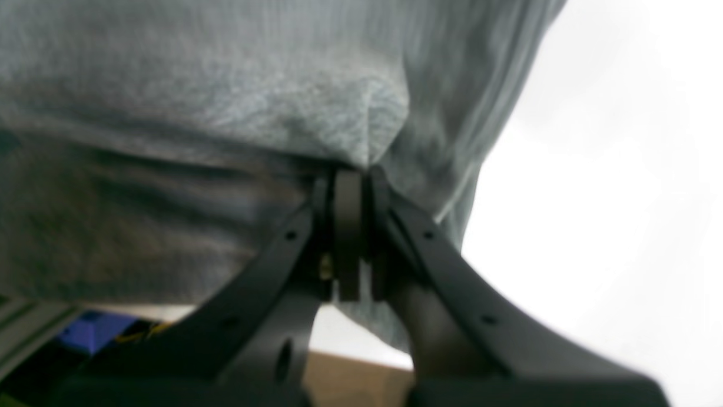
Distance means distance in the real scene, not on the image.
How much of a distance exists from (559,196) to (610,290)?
2.93 inches

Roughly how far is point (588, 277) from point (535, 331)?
0.18 m

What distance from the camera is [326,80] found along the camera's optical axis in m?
0.11

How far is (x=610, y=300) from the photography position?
0.20m

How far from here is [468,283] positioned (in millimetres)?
66

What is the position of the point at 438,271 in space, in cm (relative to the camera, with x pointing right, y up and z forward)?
(1.7, -1.5, 7.0)

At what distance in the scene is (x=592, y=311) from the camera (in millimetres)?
202

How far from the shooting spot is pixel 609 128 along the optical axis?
0.553ft

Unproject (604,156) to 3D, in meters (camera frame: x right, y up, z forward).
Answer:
(0.130, 0.025, 0.173)

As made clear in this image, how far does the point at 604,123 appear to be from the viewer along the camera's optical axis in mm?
168

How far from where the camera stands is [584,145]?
0.561ft

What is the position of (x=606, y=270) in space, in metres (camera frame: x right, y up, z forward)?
(0.147, -0.040, 0.194)

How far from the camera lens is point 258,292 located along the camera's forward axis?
65 millimetres

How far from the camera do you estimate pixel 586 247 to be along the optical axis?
0.618ft
